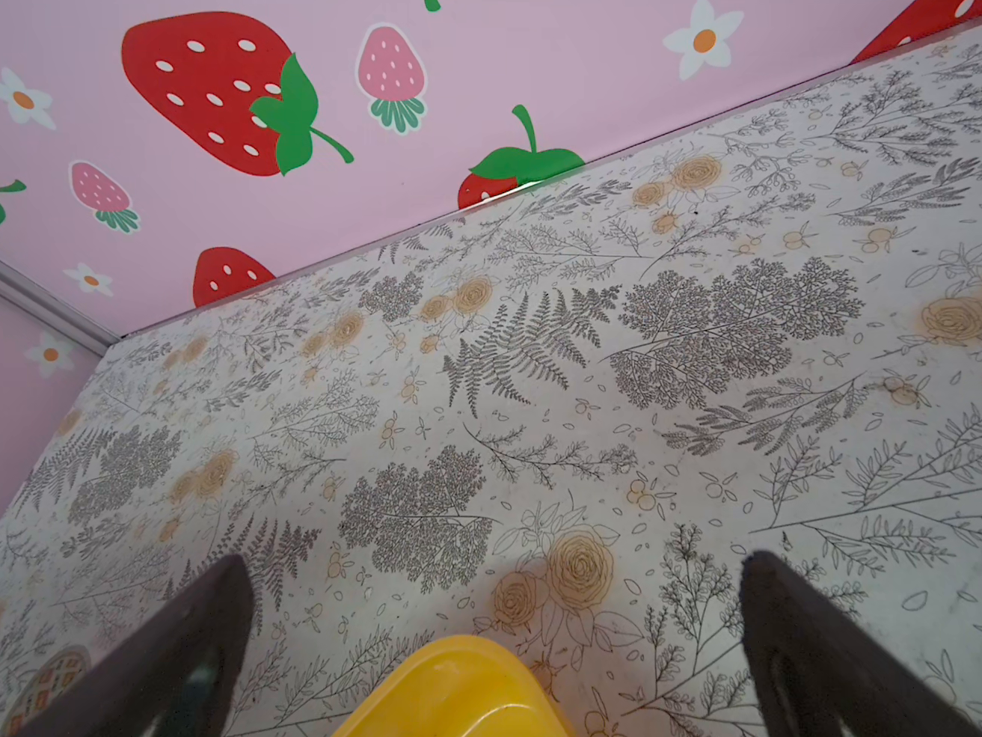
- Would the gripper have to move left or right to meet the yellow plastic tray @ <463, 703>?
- Left, no doubt.
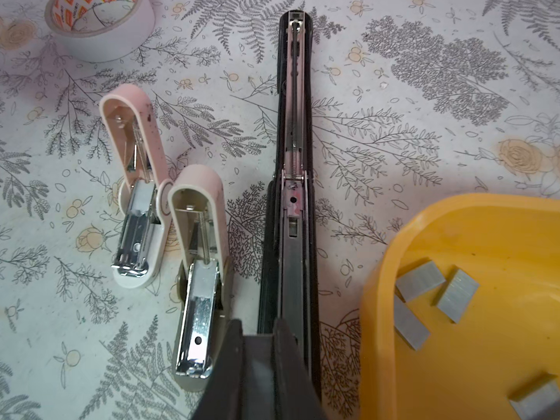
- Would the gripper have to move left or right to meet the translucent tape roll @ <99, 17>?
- Left, no doubt.
